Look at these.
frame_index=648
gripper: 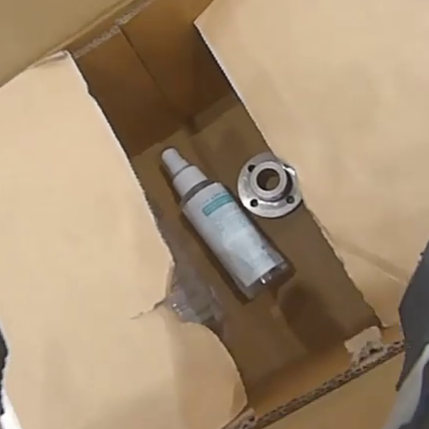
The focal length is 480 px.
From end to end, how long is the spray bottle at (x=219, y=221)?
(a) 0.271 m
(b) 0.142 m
b
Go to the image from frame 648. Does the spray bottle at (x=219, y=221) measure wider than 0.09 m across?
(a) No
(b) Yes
a
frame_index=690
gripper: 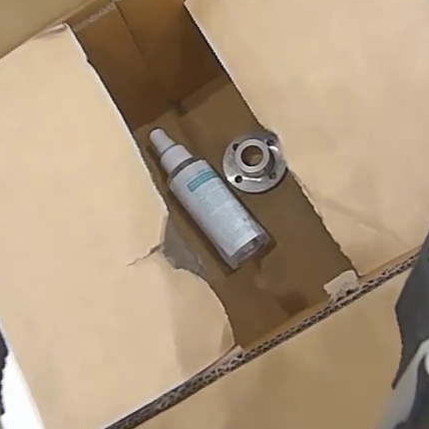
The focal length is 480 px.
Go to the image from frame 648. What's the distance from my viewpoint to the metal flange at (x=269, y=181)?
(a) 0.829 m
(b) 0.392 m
b
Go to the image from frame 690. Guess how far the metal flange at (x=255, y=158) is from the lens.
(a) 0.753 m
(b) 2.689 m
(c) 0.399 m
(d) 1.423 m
c
